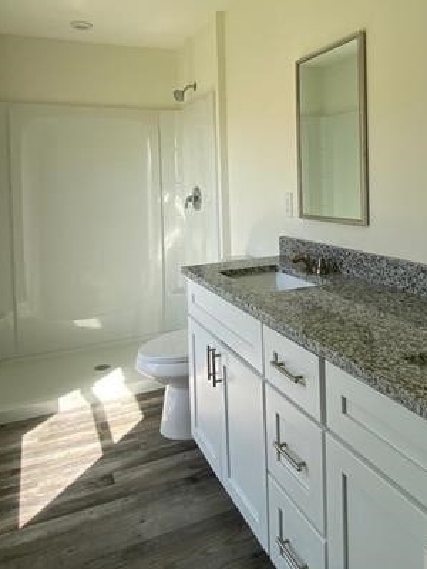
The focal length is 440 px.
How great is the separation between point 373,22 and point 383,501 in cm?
146

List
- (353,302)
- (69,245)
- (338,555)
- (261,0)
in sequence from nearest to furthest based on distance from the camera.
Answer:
(338,555)
(353,302)
(261,0)
(69,245)

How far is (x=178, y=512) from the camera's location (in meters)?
1.92

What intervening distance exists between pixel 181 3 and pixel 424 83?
5.38 ft

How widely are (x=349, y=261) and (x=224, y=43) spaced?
1.59 meters

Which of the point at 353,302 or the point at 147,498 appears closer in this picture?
the point at 353,302

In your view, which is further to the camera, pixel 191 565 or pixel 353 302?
pixel 191 565

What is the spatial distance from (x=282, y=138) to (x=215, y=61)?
2.71 ft

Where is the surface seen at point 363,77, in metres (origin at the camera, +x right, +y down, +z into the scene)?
(0.56, -0.78, 1.50)

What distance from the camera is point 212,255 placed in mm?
2907

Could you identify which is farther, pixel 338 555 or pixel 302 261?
pixel 302 261

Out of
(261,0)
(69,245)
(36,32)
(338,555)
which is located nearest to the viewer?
(338,555)

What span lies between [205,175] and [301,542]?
2.08m

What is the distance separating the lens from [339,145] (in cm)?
171

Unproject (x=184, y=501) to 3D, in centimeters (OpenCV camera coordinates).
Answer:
(-11, 82, 198)

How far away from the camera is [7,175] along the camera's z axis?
3.03 meters

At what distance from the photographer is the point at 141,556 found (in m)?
1.74

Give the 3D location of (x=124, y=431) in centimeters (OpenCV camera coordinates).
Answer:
(-45, 71, 247)

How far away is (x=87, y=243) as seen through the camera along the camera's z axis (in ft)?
11.0

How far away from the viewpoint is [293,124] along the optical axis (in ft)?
6.39

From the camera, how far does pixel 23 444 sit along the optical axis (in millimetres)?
2434

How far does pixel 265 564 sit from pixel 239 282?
3.09ft

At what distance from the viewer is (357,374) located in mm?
988
